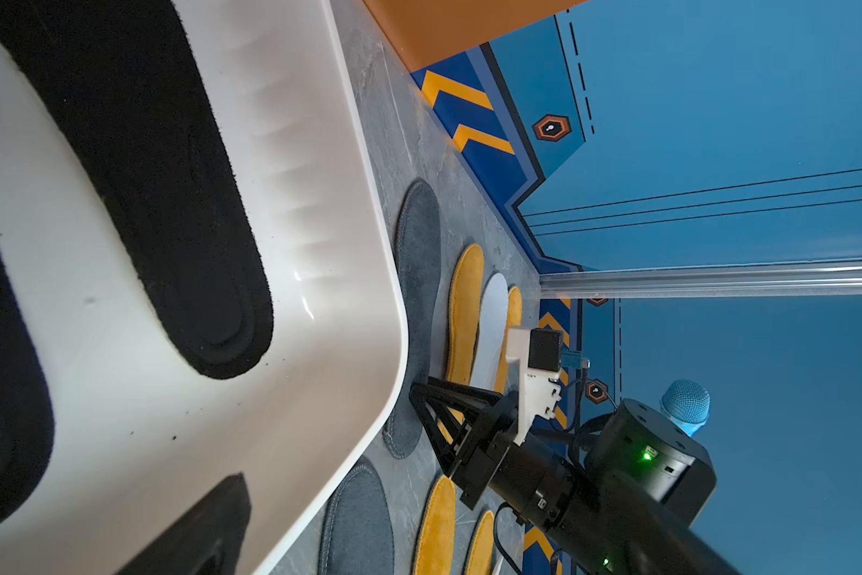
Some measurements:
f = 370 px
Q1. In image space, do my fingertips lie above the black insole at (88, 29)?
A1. no

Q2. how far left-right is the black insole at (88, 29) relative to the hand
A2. 5.6 inches left

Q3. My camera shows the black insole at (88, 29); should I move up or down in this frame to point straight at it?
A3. up

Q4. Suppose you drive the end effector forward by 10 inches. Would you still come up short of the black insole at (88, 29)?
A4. no

